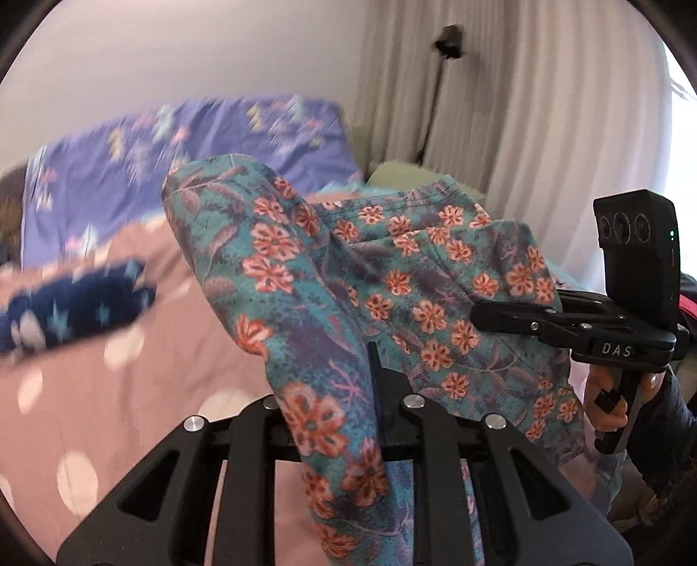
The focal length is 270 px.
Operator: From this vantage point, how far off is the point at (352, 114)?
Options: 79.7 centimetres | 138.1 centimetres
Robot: 138.1 centimetres
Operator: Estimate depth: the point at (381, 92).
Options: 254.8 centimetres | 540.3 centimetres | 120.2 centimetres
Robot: 120.2 centimetres
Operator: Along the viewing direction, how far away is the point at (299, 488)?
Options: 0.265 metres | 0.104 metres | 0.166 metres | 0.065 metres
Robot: 0.166 metres
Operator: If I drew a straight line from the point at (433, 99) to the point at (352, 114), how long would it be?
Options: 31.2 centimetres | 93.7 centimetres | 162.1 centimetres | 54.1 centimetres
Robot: 54.1 centimetres
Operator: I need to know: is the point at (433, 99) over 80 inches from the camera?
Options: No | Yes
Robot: No
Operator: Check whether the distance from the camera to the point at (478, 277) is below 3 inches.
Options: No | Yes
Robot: No
